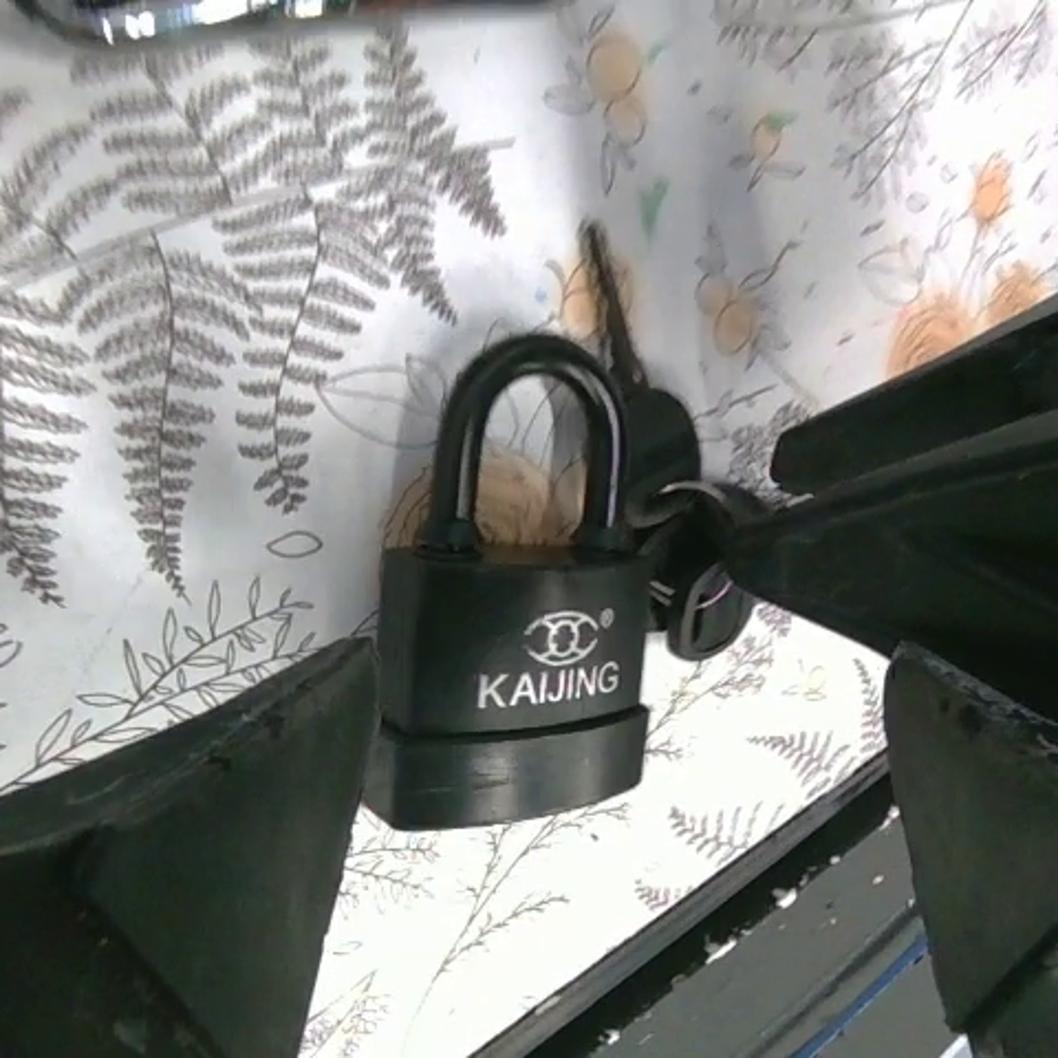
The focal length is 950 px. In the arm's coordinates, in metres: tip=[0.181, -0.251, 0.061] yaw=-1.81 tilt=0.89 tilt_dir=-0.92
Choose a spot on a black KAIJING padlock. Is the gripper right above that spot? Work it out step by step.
Black KAIJING padlock: pixel (512, 618)
Going straight down, the gripper lands at: (537, 619)
Offset right in the image: about -0.005 m
Offset up in the image: about 0.001 m
Image right, in the arm's axes = (cos(yaw), sin(yaw)) = (cos(-1.81), sin(-1.81)) = (-0.237, -0.972)
Image up, in the arm's axes = (-sin(yaw), cos(yaw)) = (0.972, -0.237)
Move = offset right * image right + offset up * image up = -0.005 * (-0.237, -0.972) + 0.001 * (0.972, -0.237) = (0.002, 0.005) m
Goal = tip + move = (0.181, -0.251) + (0.002, 0.005) = (0.183, -0.246) m
Distance to move = sqrt(0.002^2 + 0.005^2) = 0.005 m
Lined up (within 0.02 m)? 0.005 < 0.02, so yes
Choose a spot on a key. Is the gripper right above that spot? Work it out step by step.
Key: pixel (662, 430)
Going straight down, the gripper lands at: (537, 619)
Offset right in the image: about 0.044 m
Offset up in the image: about 0.028 m
Image right, in the arm's axes = (cos(yaw), sin(yaw)) = (cos(-1.81), sin(-1.81)) = (-0.237, -0.972)
Image up, in the arm's axes = (-sin(yaw), cos(yaw)) = (0.972, -0.237)
Move = offset right * image right + offset up * image up = 0.044 * (-0.237, -0.972) + 0.028 * (0.972, -0.237) = (0.017, -0.049) m
Goal = tip + move = (0.181, -0.251) + (0.017, -0.049) = (0.198, -0.300) m
Distance to move = sqrt(0.017^2 + (-0.049)^2) = 0.052 m
Lined up (within 0.02 m)? 0.052 >= 0.02, so no
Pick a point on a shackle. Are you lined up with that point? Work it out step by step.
Shackle: pixel (532, 353)
Going straight down, the gripper lands at: (537, 619)
Offset right in the image: about 0.009 m
Offset up in the image: about 0.045 m
Image right, in the arm's axes = (cos(yaw), sin(yaw)) = (cos(-1.81), sin(-1.81)) = (-0.237, -0.972)
Image up, in the arm's axes = (-sin(yaw), cos(yaw)) = (0.972, -0.237)
Move = offset right * image right + offset up * image up = 0.009 * (-0.237, -0.972) + 0.045 * (0.972, -0.237) = (0.042, -0.019) m
Goal = tip + move = (0.181, -0.251) + (0.042, -0.019) = (0.223, -0.270) m
Distance to move = sqrt(0.042^2 + (-0.019)^2) = 0.046 m
Lined up (within 0.02 m)? 0.046 >= 0.02, so no
